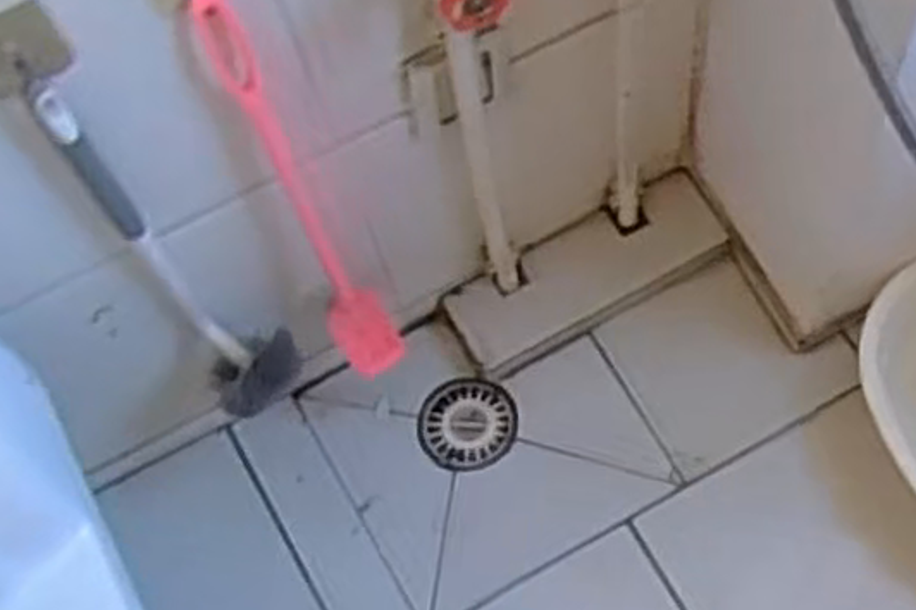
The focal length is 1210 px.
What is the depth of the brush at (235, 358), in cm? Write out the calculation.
Edges: (43, 81), (261, 412)
True size across the line of sight: about 30.7 cm
Size in the image = sqrt((261 - 43)^2 + (412 - 81)^2) = 396 px
Distance from the camera = focal length * true size / size in the image = 1210 * 30.7 / 396 = 93.8 cm
